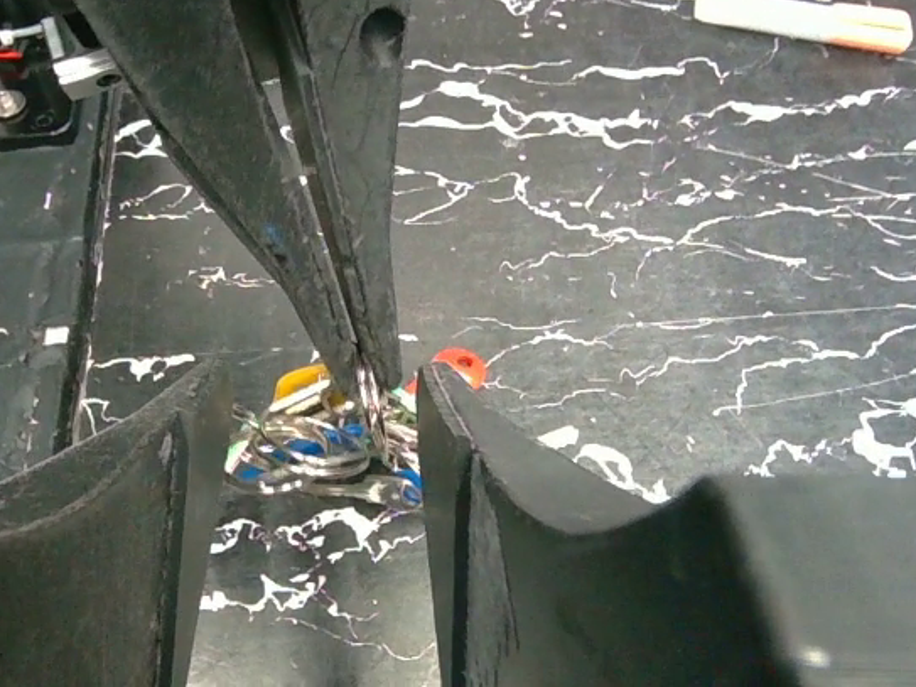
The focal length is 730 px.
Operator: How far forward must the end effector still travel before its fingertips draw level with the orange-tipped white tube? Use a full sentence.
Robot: Looking down the gripper's axis, the fingertips are behind the orange-tipped white tube by 29.6 centimetres.
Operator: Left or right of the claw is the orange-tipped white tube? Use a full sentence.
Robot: To grasp the orange-tipped white tube, the jaws have to slide right.
